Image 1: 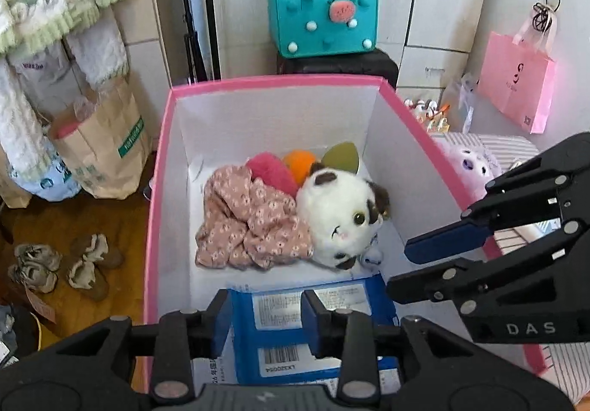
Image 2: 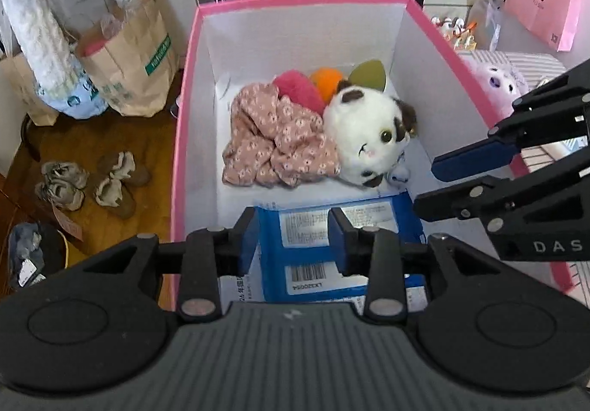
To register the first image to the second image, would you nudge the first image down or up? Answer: up
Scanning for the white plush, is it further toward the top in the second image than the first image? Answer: yes
